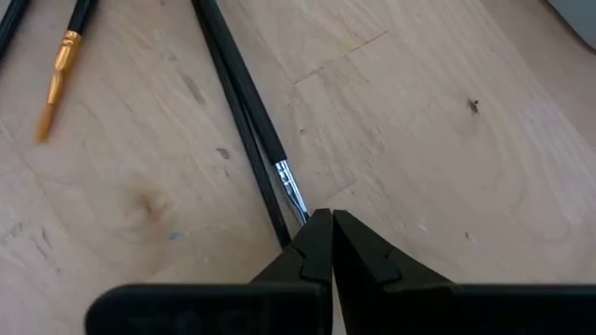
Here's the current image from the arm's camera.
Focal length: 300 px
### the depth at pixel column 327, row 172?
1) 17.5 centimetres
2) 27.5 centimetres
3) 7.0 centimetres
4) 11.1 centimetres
4

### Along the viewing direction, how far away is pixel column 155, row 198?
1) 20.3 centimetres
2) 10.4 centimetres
2

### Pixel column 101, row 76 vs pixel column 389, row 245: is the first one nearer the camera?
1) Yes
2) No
2

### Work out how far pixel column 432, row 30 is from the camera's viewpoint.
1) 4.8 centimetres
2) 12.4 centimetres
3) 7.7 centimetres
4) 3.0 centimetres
2

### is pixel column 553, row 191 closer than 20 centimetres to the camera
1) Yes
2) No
1

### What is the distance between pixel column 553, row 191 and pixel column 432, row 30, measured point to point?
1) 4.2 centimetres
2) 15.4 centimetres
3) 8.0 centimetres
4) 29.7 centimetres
3

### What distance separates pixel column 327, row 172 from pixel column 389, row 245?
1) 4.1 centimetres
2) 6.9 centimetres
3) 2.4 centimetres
1

